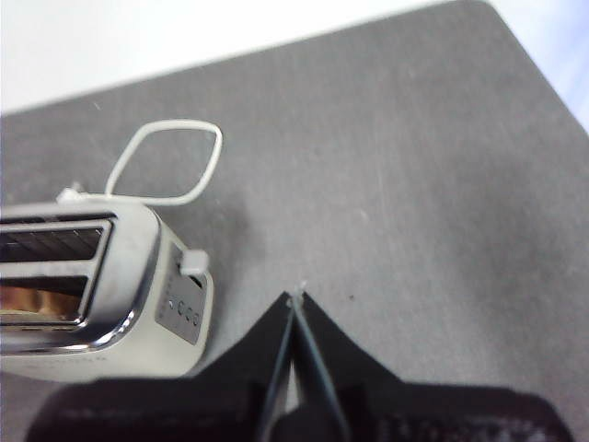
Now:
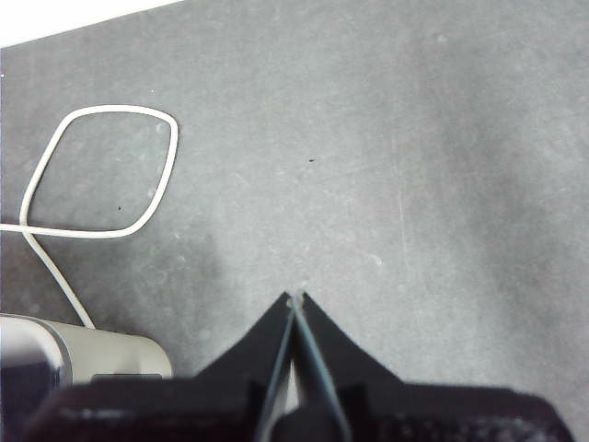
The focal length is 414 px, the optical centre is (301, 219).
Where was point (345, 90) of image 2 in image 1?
[341, 107]
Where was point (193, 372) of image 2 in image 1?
[227, 289]
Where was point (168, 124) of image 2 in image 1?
[215, 132]
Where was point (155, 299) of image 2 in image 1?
[201, 243]
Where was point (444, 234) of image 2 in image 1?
[410, 195]
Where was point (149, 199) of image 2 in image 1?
[199, 179]
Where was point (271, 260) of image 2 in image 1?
[285, 215]
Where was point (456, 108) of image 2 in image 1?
[420, 115]
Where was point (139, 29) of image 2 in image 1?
[196, 74]
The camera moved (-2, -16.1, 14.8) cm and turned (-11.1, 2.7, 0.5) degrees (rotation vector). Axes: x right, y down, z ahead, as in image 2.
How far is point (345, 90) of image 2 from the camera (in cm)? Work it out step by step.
Match in image 1: (341, 107)
Lens distortion: small
Corrected for the turn = (341, 107) rotated by (11.1, -2.7, -0.5) degrees = (322, 15)
Shift in y = 15 - 90 = -75 px
Pixels from centre = 15 - 219 = -204 px
Depth = (focal length · move down - pixels from centre · move ahead) / shift = (414 · (-16.1) - (-204) · 14.8) / (-75) = (-6665.4 - (-3019.2)) / (-75) = -3646.2 / (-75) = 48.6 cm
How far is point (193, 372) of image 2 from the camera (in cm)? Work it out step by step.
Match in image 1: (227, 289)
Lens distortion: small
Corrected for the turn = (227, 289) rotated by (11.1, -2.7, -0.5) degrees = (208, 209)
Shift in y = 209 - 372 = -163 px
Pixels from centre = 209 - 219 = -10 px
Depth = (focal length · move down - pixels from centre · move ahead) / shift = (414 · (-16.1) - (-10) · 14.8) / (-163) = (-6665.4 - (-148)) / (-163) = -6517.4 / (-163) = 40.0 cm
